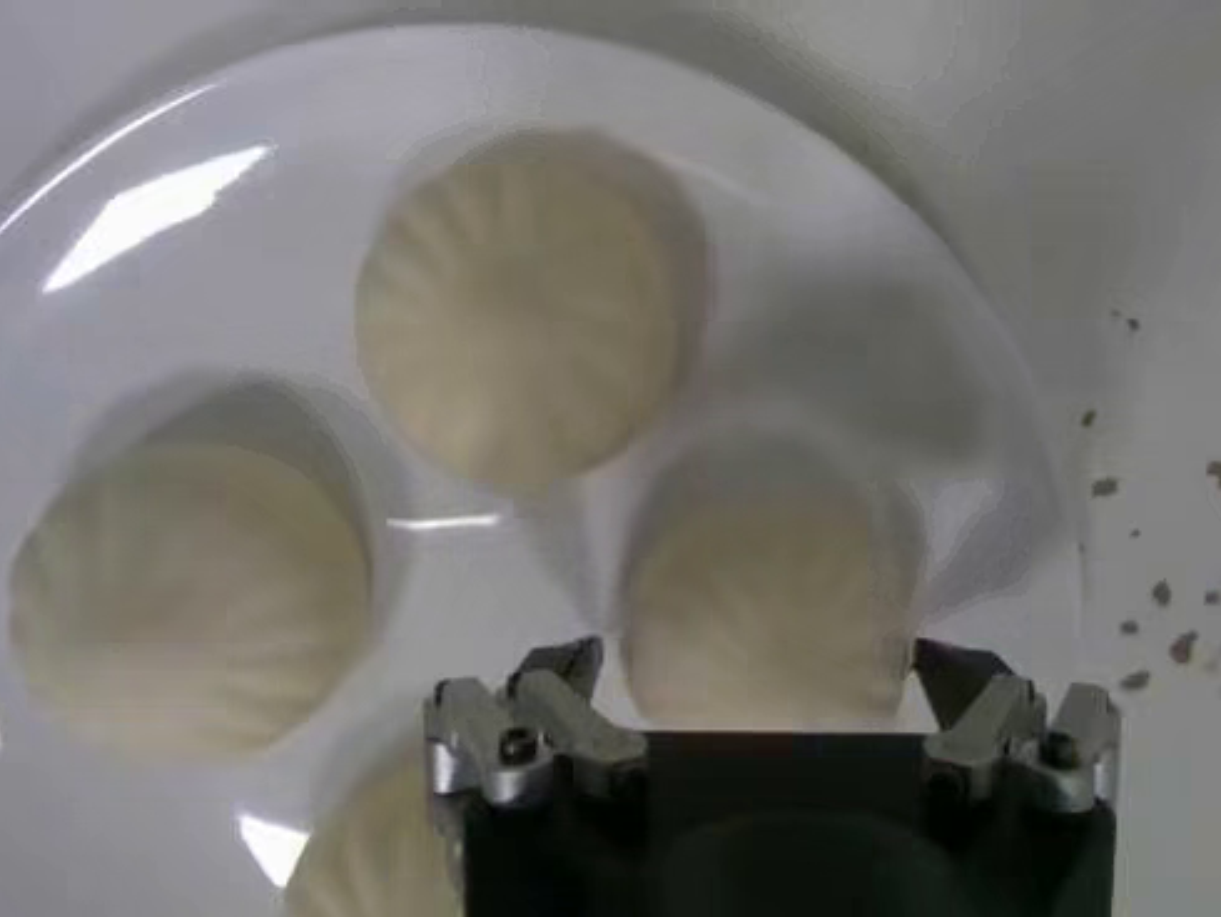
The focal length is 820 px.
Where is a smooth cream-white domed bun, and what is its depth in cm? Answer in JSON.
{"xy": [190, 576], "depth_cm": 19.7}
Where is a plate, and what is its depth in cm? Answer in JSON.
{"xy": [140, 317], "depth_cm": 20.8}
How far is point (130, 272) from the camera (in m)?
0.205
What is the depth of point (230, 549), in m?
0.200
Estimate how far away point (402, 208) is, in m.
0.204
